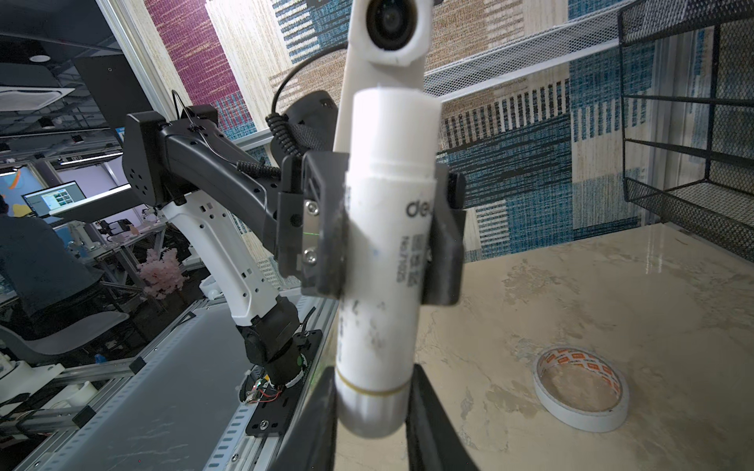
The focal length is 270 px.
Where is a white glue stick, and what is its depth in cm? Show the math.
Location: (391, 182)
Edges: (373, 437), (396, 88)
Apparent size = √((396 - 373)² + (437 - 88)²) = 350 px
True size ≈ 8.7 cm
Depth = focal length × true size / apparent size = 270 × 8.7 / 350 = 6.7 cm
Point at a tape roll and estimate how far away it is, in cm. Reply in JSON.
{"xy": [603, 420], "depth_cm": 27.6}
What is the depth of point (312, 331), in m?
0.569
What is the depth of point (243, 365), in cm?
55.2
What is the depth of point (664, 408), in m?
0.282
